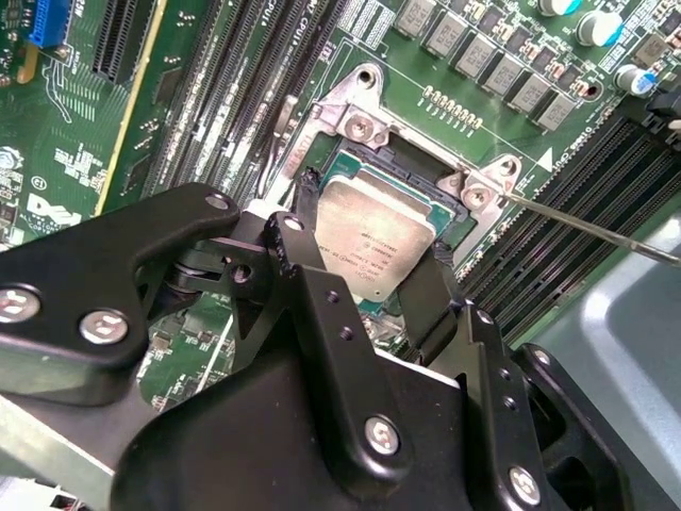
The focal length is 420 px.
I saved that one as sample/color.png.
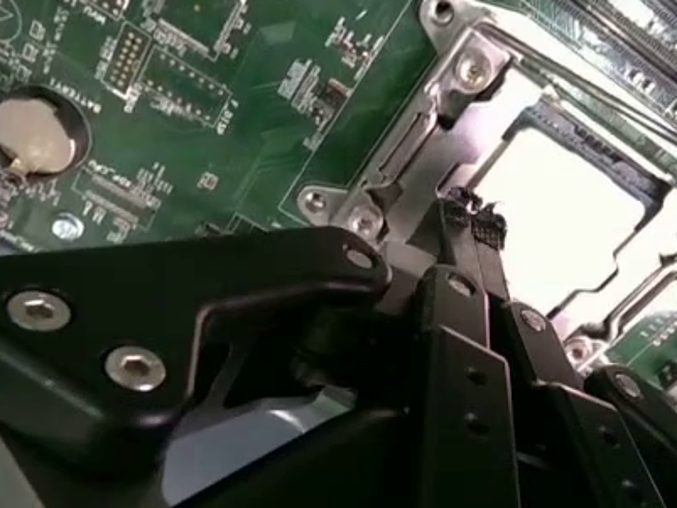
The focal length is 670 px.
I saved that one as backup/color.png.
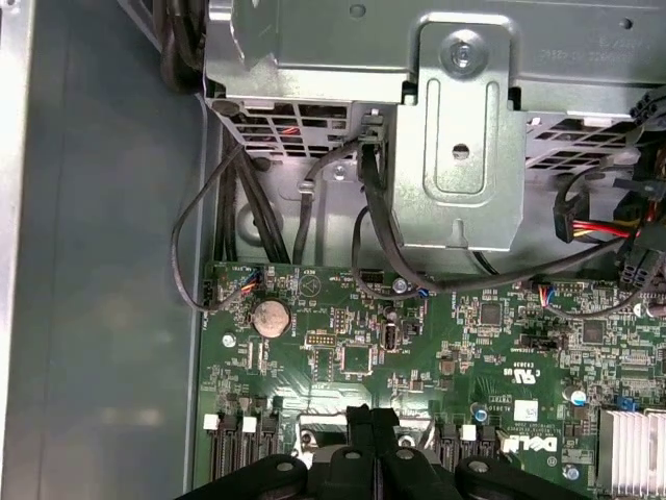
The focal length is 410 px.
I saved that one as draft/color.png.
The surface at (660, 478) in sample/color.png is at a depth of 0.121 metres.
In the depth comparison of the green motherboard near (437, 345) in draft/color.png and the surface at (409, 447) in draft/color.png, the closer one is the surface at (409, 447) in draft/color.png.
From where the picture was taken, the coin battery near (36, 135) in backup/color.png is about 0.171 metres away.
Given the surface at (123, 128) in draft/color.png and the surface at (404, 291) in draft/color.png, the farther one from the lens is the surface at (404, 291) in draft/color.png.
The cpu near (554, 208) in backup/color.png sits 0.157 metres from the camera.
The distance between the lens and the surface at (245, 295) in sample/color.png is 0.111 metres.
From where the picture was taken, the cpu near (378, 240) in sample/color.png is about 0.144 metres away.
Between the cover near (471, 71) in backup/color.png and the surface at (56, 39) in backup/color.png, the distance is 0.097 metres.
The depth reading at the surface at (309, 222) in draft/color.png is 0.249 metres.
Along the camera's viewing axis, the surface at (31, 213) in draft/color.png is 0.104 metres out.
